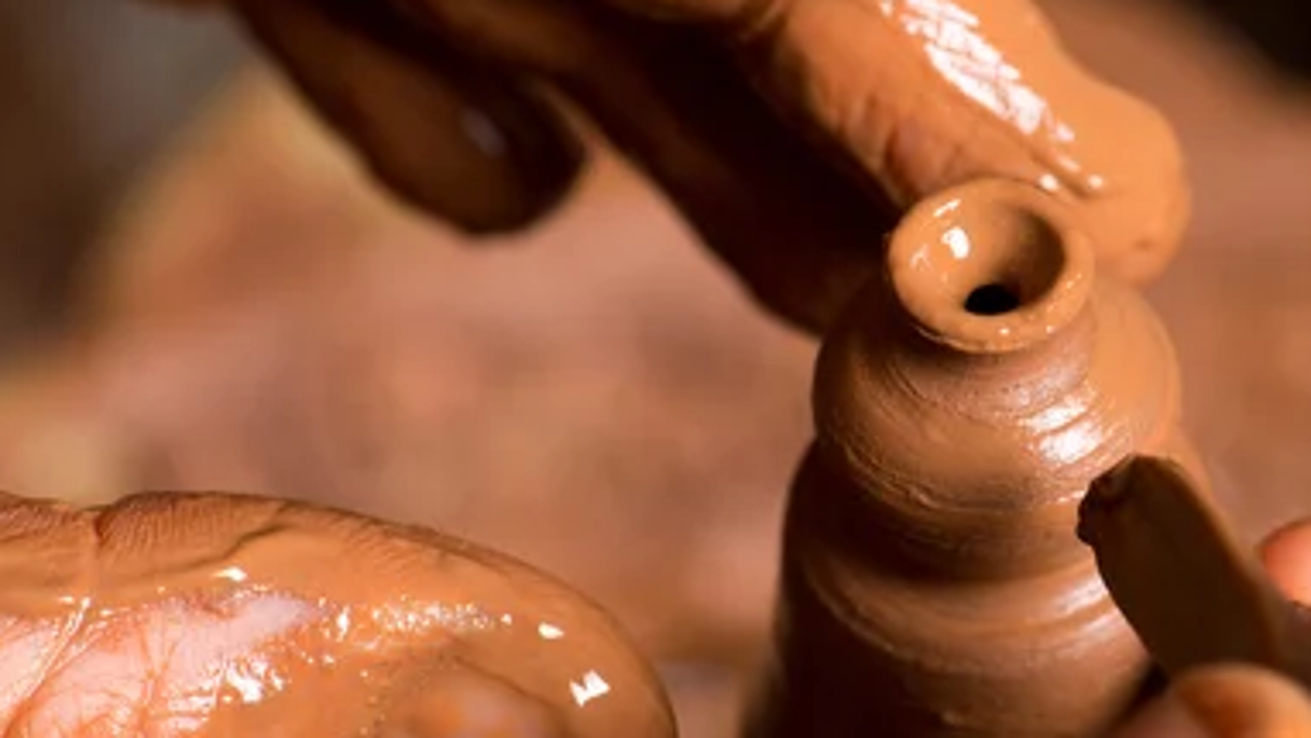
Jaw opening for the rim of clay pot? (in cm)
1.3 centimeters.
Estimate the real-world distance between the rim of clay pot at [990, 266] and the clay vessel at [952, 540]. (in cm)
1.8 centimeters.
